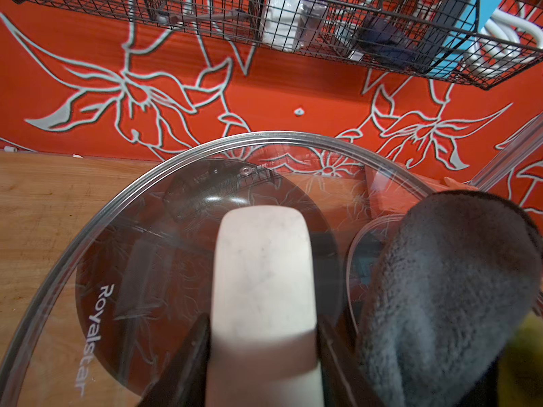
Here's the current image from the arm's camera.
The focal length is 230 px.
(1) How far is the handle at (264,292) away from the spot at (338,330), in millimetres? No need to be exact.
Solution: 114 millimetres.
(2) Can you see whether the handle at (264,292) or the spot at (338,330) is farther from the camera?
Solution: The spot at (338,330).
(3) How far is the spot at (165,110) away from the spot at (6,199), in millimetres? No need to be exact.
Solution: 289 millimetres.
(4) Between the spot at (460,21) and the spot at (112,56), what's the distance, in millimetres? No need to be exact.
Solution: 476 millimetres.
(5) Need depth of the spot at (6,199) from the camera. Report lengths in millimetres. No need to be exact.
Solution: 351 millimetres.
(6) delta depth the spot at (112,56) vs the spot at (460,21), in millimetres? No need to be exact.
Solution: 102 millimetres.
